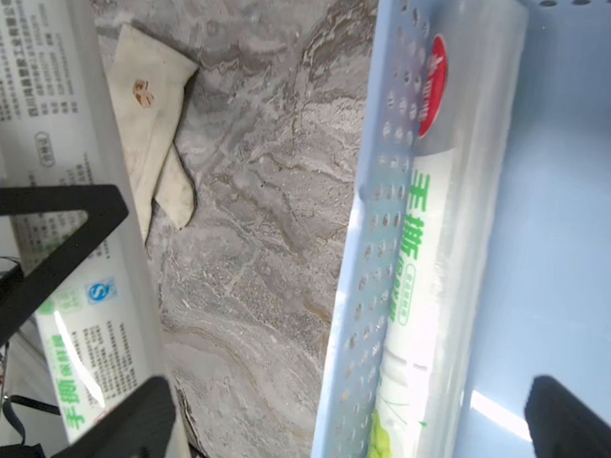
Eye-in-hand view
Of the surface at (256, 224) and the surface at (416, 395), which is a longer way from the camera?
Probably the surface at (256, 224).

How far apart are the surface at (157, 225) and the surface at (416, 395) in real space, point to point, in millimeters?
About 289 millimetres apart.

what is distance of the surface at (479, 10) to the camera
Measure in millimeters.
It's roughly 165 millimetres from the lens.

